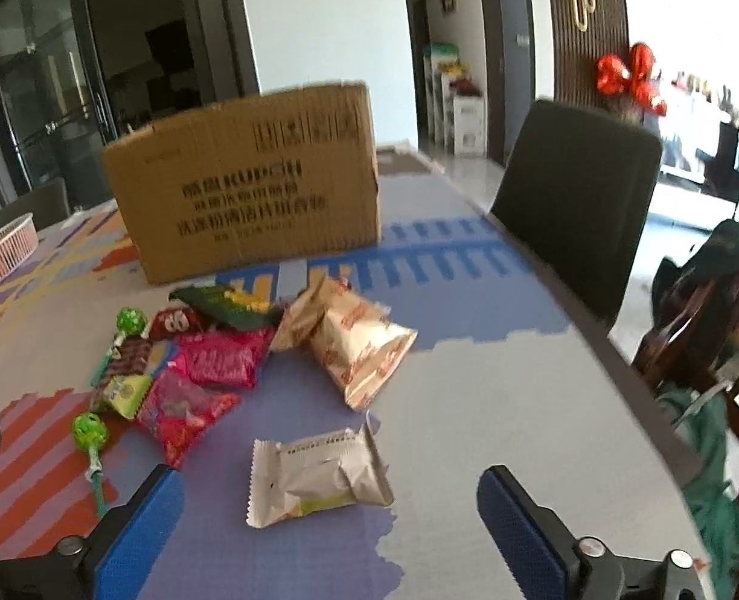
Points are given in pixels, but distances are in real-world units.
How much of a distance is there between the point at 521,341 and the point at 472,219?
0.198 m

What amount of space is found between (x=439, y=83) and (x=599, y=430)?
4.058 meters

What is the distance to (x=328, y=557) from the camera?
13.0 centimetres

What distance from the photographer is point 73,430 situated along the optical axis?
163mm

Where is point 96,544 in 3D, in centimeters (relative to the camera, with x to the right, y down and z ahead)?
(-5.8, 5.0, 5.0)

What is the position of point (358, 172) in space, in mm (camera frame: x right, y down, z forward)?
(-7, -108, 301)

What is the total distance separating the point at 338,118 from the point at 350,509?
268 millimetres

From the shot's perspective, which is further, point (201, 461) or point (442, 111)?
point (442, 111)

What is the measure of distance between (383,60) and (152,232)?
1.328m

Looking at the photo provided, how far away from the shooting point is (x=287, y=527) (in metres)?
0.142

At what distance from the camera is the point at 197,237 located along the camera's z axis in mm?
308

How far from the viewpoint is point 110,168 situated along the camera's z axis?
0.249 meters

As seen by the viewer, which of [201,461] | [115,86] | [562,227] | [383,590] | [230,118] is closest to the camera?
[383,590]

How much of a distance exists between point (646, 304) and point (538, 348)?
5.738 ft

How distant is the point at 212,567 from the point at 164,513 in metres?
0.074

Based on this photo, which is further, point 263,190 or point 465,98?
point 465,98

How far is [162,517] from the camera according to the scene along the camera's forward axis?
0.253 ft

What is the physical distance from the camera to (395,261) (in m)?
0.327

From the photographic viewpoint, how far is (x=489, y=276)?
0.990 feet

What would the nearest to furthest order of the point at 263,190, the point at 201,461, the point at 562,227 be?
the point at 201,461, the point at 263,190, the point at 562,227

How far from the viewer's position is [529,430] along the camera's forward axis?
18.0 cm

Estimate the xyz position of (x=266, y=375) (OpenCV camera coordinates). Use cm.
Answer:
(-6.4, 4.7, 22.3)

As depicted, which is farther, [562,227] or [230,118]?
[562,227]
